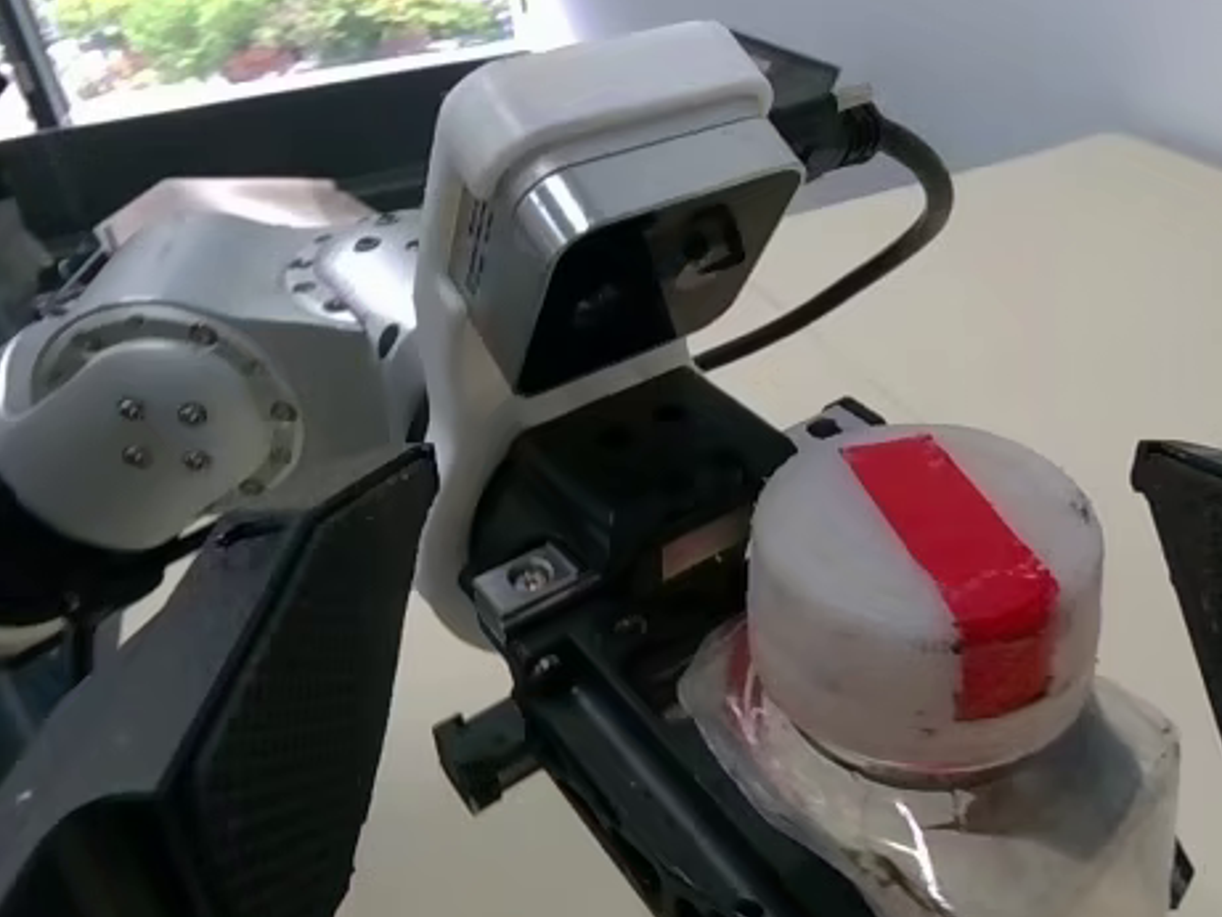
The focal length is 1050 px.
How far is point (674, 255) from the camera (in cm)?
14.0
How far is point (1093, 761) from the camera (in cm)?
10.4
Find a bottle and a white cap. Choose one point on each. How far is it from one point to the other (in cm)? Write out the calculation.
Bottle: pixel (902, 703), depth ≈ 9.4 cm
White cap: pixel (926, 557), depth ≈ 9.5 cm
Difference across the image ≈ 1.3 cm
Depth difference = 9.5 - 9.4 = 0.1 cm
Straight-line distance = √(difference across the image² + depth difference²) = √(1.3² + 0.1²) = 1.3 cm
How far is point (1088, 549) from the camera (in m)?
0.095
